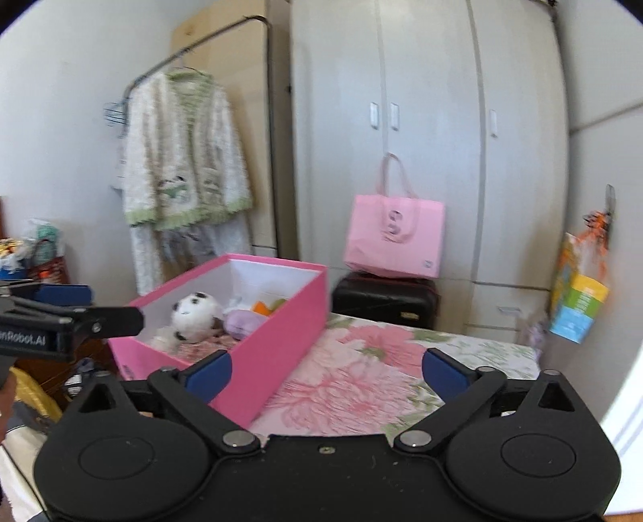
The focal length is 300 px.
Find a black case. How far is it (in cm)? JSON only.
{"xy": [396, 301], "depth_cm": 93.2}
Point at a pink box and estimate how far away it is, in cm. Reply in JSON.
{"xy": [266, 355], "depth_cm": 32.8}
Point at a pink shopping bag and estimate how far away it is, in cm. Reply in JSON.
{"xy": [394, 234], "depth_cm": 96.6}
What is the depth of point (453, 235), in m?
1.01
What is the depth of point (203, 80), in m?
0.94
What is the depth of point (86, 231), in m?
1.15
